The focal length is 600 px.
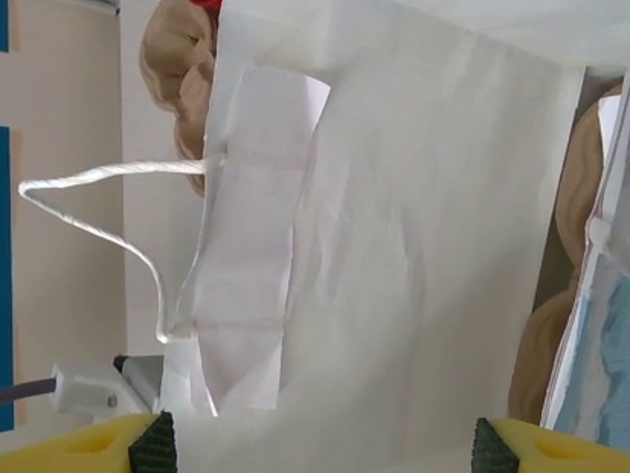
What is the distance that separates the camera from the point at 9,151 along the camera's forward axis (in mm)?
835

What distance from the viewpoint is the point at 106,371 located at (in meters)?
0.298

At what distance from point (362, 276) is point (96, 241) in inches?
29.12

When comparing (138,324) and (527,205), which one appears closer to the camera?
(527,205)

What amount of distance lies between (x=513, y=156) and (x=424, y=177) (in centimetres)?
6.5

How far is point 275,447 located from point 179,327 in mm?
72

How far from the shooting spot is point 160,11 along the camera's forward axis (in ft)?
1.877

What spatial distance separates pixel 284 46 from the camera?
20.6cm

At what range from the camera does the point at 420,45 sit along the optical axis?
9.67 inches

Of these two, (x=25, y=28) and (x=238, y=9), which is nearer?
(x=238, y=9)

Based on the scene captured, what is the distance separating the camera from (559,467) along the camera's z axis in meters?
0.073

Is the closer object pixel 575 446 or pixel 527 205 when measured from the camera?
pixel 575 446

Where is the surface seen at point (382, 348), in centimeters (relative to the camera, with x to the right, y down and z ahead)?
(3.1, 5.1, 27.4)

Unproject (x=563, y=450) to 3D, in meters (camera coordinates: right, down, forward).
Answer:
(0.032, 0.028, 0.078)

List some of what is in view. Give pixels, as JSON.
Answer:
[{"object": "white twine handle", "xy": [115, 171]}]

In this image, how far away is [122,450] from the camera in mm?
76

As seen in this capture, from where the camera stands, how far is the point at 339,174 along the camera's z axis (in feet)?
0.777

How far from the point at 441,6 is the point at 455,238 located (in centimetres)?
11.0
